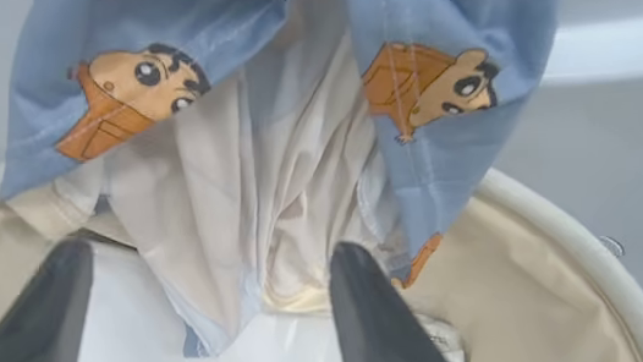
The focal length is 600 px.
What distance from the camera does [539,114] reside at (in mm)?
266

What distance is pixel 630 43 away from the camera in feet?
0.79

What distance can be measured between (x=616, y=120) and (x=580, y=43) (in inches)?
1.70

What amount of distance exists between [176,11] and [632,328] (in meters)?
0.22

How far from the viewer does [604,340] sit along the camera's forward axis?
0.908 ft

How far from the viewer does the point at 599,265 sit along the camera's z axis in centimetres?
27.0

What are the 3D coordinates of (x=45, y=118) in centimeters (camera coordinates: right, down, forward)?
(-9.7, -2.2, 19.8)

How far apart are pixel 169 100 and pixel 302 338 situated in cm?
20.8

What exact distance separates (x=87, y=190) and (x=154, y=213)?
0.107ft

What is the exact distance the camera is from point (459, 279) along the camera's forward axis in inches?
13.43

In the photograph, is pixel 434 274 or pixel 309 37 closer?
pixel 309 37

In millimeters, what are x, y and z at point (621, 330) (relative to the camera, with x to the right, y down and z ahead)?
(125, 64, 270)

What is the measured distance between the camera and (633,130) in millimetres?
273

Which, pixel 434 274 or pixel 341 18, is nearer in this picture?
pixel 341 18

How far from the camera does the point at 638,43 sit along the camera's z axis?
0.788 ft

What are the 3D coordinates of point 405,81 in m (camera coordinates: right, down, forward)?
(0.027, -0.032, 0.203)

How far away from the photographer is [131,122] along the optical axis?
0.20 metres

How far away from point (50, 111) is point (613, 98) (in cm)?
21.6

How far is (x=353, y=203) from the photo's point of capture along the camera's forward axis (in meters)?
0.29

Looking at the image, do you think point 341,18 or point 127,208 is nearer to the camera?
point 341,18

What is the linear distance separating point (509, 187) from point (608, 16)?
0.08 m
